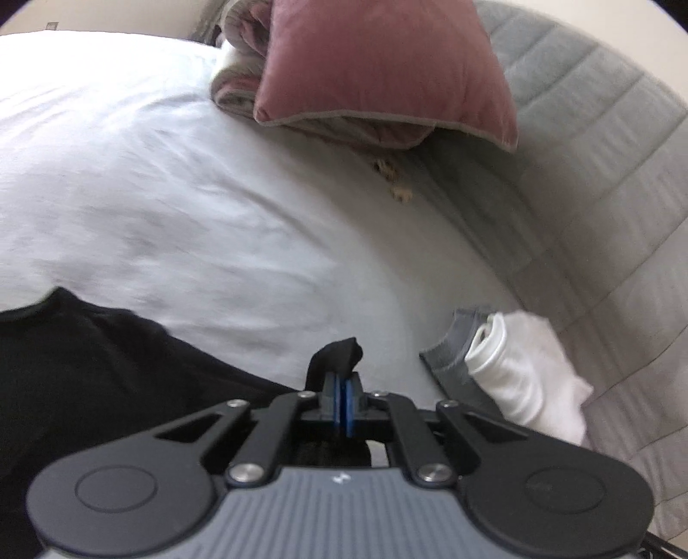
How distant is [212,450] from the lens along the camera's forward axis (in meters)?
0.067

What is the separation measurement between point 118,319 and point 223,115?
42.3 centimetres

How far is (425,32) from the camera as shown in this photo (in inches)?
12.20

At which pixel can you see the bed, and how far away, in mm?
(193,206), 273 mm

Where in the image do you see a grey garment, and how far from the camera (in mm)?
(452,348), 274 mm

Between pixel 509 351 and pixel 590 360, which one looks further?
pixel 590 360

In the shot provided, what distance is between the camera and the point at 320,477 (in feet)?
0.197

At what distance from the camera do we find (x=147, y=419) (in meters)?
0.140

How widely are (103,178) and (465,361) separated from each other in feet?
1.238

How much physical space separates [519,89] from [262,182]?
648 millimetres

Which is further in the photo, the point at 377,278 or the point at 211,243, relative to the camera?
the point at 377,278

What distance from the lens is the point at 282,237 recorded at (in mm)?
311

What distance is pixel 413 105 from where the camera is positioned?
37.5 cm

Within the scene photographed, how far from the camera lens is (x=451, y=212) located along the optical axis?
0.613m

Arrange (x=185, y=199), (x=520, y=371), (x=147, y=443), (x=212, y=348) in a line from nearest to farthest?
(x=147, y=443), (x=212, y=348), (x=520, y=371), (x=185, y=199)

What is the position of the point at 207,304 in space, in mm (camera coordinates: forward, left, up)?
(220, 97, -2)

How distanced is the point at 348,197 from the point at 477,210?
0.306m

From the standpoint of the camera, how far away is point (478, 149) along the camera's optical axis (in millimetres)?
587

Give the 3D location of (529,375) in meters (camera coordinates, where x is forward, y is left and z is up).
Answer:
(0.240, -0.164, -0.064)
